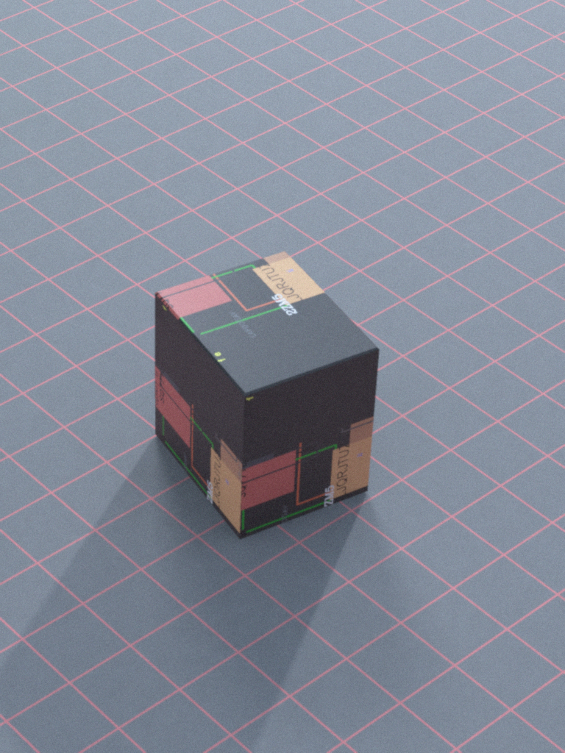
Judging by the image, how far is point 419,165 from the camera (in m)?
1.024

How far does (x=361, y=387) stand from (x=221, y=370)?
2.23 inches

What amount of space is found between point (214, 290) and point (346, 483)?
92 millimetres

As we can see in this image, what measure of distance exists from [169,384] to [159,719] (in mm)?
146

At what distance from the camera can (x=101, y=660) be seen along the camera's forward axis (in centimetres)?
76.8

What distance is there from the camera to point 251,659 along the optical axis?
0.771 metres

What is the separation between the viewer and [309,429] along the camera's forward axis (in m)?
0.801

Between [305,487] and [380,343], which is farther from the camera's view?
[380,343]

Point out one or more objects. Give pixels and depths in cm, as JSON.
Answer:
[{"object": "box", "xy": [264, 393], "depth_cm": 77.6}]

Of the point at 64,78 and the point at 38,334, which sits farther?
the point at 64,78

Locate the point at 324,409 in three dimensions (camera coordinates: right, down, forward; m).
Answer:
(0.016, 0.012, 0.799)

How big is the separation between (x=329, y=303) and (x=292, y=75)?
29.6cm

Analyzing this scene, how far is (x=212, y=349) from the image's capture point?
31.12 inches

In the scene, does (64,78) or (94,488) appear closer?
(94,488)

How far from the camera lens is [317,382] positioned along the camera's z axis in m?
0.788

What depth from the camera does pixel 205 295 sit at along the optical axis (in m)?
0.816

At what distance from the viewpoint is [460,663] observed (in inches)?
30.43

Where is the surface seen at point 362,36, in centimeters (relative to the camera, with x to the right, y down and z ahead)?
(4.2, -17.9, 111.5)
